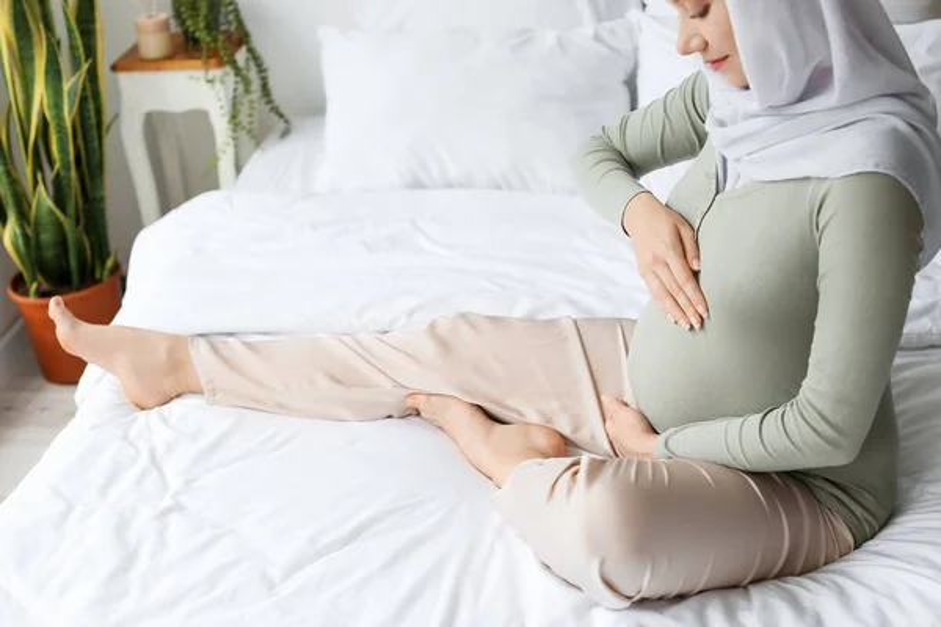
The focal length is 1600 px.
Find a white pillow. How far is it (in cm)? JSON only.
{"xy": [469, 104], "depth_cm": 314.9}
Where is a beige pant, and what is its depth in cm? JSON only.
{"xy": [566, 494], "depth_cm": 206.2}
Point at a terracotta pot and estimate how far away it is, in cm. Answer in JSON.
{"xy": [44, 326], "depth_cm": 334.5}
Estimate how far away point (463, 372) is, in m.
2.413
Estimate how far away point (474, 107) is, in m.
3.149
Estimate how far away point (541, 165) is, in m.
3.133
